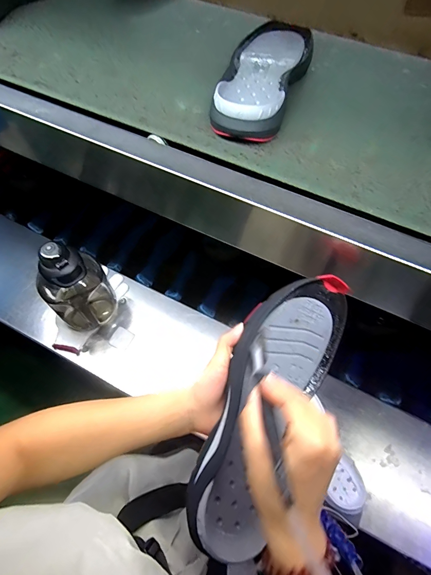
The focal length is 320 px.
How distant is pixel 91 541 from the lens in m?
0.218

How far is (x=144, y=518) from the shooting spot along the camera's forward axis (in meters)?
0.361

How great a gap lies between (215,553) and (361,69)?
648mm

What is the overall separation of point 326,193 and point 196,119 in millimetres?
199

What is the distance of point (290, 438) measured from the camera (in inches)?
9.31

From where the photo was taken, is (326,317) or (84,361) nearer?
(326,317)

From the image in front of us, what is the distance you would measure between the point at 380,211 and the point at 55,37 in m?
0.520

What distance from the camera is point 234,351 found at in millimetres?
343

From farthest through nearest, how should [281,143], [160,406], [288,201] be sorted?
1. [281,143]
2. [288,201]
3. [160,406]

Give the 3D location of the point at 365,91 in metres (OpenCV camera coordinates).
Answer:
(0.217, -0.284, 0.460)

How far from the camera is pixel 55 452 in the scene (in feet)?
0.953

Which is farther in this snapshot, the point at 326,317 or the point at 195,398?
the point at 326,317

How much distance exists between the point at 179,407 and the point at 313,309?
0.604 ft

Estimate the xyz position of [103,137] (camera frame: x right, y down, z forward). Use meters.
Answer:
(-0.135, -0.181, 0.383)

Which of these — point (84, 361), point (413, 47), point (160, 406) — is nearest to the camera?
point (413, 47)

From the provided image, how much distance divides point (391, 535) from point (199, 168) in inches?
25.81

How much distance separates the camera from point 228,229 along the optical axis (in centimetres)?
71.5

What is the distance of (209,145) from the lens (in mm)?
403

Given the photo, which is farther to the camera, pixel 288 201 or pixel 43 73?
pixel 43 73

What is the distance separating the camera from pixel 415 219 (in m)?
0.359

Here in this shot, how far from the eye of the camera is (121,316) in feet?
2.258

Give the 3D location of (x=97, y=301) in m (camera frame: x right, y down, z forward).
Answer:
(-0.242, 0.028, 0.656)

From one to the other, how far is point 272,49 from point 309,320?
0.411m
